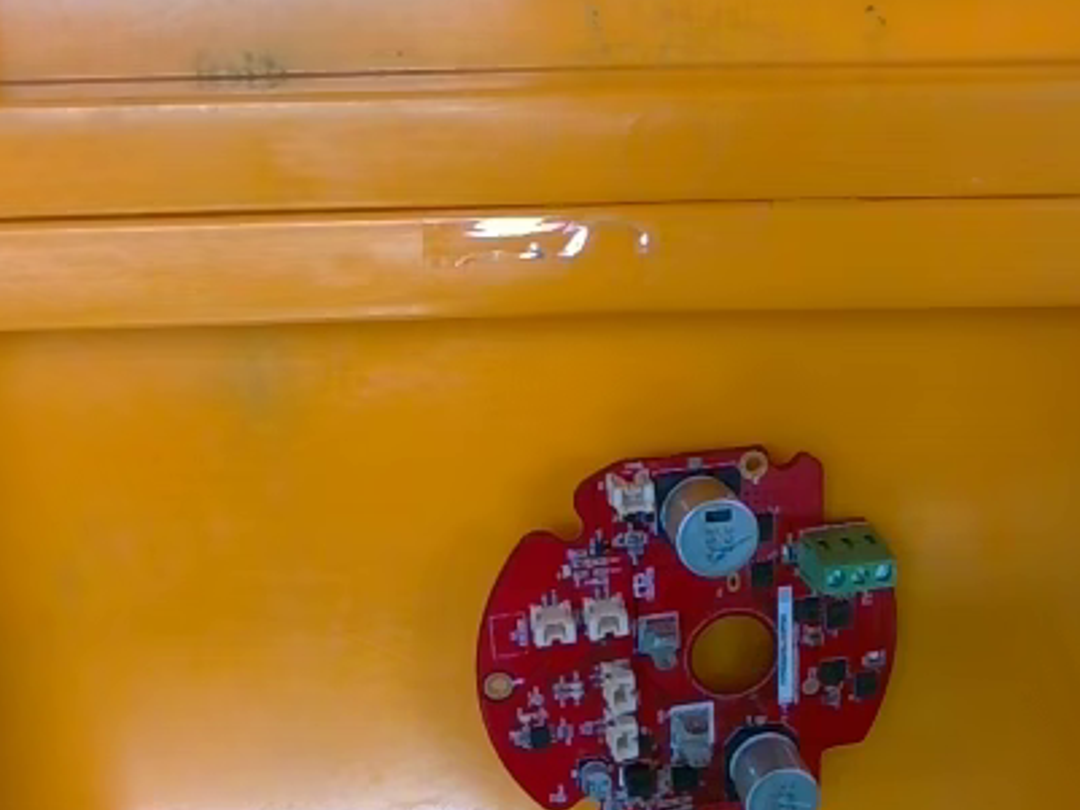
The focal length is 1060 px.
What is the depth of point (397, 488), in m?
0.22
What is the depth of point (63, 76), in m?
0.20
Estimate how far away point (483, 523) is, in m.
0.23
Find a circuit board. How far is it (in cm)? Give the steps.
Position in the image: (593, 663)
Edge pixels: (516, 780), (835, 520)
Span in pixels = sqrt((835 - 516)**2 + (780 - 520)**2) = 412 px
Real span ~ 8.8 cm
Distance from the camera = focal length * real span / span in pixels = 1060 * 8.8 / 412 = 22.6 cm
